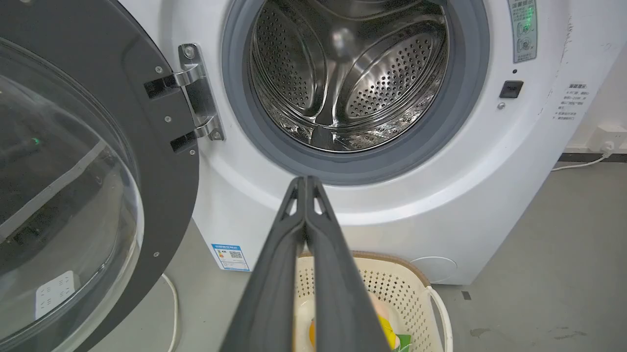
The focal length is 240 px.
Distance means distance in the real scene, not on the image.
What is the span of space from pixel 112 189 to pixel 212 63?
0.202 metres

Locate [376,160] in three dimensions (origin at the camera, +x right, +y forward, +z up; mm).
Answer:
(118, 415, 17)

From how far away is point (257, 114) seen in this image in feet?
1.228

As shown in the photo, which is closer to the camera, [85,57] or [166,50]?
[85,57]

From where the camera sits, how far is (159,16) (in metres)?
0.277

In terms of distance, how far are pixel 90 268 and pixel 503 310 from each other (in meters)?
0.784

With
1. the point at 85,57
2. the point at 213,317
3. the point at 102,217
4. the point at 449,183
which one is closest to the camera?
the point at 85,57

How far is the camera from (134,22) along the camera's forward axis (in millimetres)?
243

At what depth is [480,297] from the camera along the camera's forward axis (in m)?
0.549

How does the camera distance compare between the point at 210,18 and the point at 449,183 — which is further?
the point at 449,183

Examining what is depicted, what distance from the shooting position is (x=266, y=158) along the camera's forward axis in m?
0.411

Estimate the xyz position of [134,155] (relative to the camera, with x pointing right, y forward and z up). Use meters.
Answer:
(-0.204, 0.277, 0.018)

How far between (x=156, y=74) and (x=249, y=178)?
0.722ft

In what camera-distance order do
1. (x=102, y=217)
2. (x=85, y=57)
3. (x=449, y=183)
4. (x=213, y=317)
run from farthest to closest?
(x=213, y=317) → (x=449, y=183) → (x=102, y=217) → (x=85, y=57)

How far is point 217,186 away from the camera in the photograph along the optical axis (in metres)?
0.433

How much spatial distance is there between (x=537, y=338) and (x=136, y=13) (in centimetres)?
90.2

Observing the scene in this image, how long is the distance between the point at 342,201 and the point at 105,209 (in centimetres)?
34.9

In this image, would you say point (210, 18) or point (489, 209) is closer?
point (210, 18)

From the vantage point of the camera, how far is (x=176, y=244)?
0.367m

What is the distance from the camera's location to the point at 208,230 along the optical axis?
518 mm

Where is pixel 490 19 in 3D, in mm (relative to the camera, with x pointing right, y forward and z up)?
(203, 254, 170)

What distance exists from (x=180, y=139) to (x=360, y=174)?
0.913ft

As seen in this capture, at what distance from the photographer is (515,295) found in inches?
21.37
